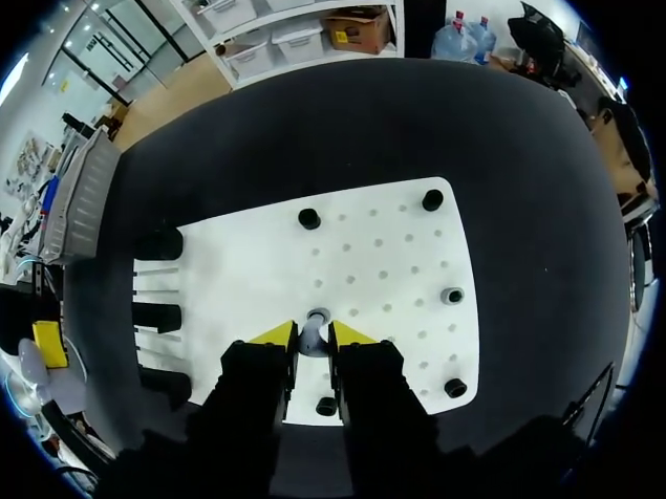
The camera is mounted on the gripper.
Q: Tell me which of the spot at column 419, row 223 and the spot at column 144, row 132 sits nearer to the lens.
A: The spot at column 419, row 223.
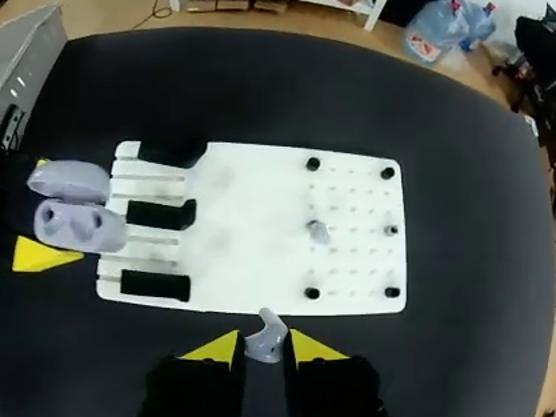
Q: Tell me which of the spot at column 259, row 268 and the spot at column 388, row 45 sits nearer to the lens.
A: The spot at column 259, row 268.
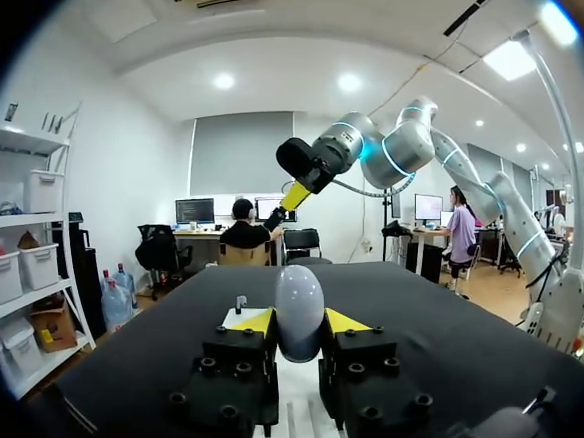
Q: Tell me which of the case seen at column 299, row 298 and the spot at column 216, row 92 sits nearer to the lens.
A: The case seen at column 299, row 298.
